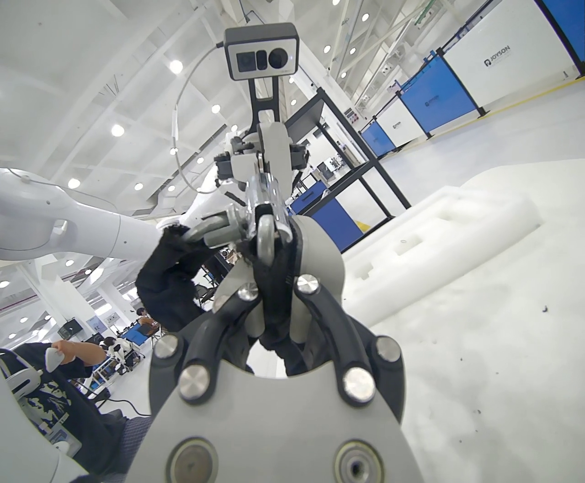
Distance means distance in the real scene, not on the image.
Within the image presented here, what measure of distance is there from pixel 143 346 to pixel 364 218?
5084mm

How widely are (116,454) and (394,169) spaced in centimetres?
429.0

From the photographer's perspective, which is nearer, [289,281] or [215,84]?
[289,281]

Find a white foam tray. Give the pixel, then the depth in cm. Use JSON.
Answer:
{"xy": [457, 220], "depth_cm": 33.1}

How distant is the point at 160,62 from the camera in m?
3.86

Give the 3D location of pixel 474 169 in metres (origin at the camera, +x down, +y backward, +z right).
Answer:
(-0.538, -1.732, 1.601)

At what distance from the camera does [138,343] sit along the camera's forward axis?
14.484 feet

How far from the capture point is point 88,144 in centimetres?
415.6

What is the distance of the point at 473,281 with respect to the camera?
262 millimetres

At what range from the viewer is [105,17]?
9.385ft

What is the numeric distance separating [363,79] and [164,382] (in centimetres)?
689.2

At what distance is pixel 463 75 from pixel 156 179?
23.010ft

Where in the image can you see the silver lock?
(263, 193)

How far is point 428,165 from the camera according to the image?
2.66 m

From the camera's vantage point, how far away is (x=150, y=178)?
604.6 centimetres

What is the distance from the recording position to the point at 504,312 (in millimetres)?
204

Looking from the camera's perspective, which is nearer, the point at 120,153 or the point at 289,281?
the point at 289,281

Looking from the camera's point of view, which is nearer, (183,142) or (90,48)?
(90,48)

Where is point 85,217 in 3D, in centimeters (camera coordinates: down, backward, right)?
(-2.9, -36.5, -34.3)
